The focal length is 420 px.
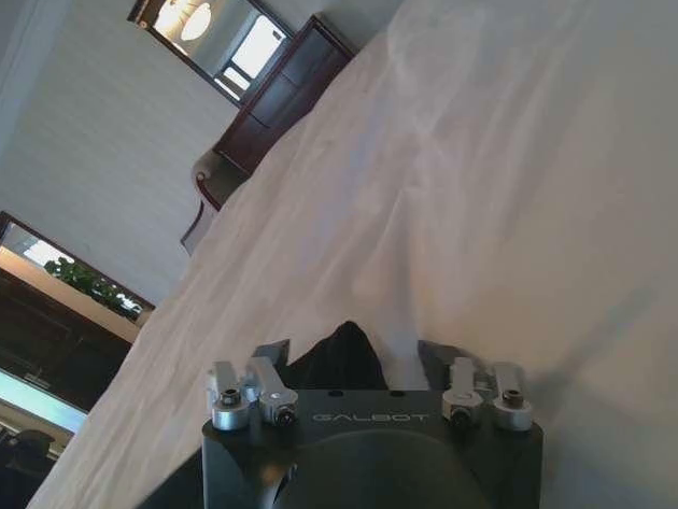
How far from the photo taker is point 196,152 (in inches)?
136.80

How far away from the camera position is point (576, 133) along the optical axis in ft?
0.576

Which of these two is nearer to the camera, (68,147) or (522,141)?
(522,141)

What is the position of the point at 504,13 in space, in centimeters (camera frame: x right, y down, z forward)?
(14.0, -20.5, 35.8)

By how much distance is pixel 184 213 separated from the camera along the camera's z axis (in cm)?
377.2

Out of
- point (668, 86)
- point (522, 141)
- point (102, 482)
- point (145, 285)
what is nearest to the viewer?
point (668, 86)

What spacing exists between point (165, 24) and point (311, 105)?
1.250 meters

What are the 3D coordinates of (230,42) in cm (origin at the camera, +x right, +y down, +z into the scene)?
(-78.2, -153.2, 303.4)

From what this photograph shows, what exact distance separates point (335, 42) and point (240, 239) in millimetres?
2307

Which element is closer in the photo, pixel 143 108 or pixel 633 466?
pixel 633 466

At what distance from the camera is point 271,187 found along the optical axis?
82.5cm

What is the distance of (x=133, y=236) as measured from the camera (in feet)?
12.847

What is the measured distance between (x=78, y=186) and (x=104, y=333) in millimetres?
1742

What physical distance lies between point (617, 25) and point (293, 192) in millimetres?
446

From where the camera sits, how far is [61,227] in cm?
389.9

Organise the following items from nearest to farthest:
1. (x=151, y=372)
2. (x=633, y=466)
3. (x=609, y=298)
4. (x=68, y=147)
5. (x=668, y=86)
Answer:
(x=633, y=466)
(x=609, y=298)
(x=668, y=86)
(x=151, y=372)
(x=68, y=147)

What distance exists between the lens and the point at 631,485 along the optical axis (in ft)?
0.316

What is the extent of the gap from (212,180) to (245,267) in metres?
2.580

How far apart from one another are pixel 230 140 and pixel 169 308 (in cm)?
224.9

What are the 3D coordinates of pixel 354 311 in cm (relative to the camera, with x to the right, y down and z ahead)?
(0.9, 3.4, 25.2)

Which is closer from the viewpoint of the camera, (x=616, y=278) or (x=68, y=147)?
(x=616, y=278)

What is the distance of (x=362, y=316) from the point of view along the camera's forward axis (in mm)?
242

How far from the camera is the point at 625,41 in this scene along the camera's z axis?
0.183 m
